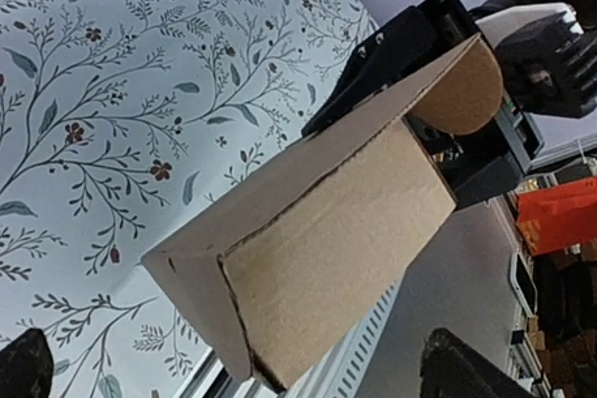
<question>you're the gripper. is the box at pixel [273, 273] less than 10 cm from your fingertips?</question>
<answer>yes</answer>
